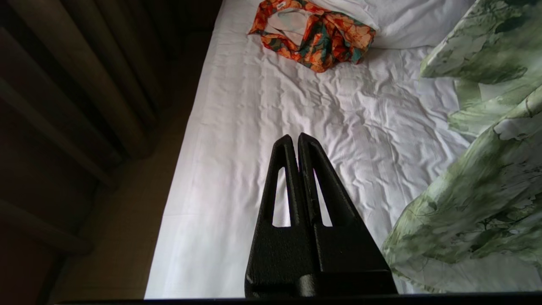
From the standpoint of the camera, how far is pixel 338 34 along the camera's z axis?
899 millimetres

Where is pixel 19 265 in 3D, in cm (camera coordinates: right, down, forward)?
(-95.1, 41.1, 102.5)

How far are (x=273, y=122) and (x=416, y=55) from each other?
0.59 metres

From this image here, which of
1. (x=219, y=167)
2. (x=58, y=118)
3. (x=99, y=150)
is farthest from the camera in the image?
(x=99, y=150)

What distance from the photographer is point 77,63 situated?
1.09 m

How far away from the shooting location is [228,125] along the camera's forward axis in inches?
32.04

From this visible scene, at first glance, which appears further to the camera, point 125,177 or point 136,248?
point 125,177

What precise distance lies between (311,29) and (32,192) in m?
1.20

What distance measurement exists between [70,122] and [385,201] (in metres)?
1.32

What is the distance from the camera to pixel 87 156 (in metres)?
1.22

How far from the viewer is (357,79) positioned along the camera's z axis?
90.6 centimetres

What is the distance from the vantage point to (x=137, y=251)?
4.013 ft

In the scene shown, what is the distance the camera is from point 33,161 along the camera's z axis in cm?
104.8

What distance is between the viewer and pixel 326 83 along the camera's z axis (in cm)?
90.6

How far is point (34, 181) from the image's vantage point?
1046 millimetres

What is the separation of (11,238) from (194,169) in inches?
33.26

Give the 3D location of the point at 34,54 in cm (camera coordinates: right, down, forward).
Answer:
(-92.4, -40.3, 105.4)

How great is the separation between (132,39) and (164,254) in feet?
4.02

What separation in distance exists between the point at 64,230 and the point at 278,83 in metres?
1.11

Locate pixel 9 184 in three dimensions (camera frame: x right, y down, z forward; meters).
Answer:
(-0.953, 0.100, 0.984)

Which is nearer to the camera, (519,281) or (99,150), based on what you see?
(519,281)

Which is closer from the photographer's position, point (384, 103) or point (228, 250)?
point (228, 250)

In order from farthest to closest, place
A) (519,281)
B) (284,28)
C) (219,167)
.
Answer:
(284,28)
(219,167)
(519,281)
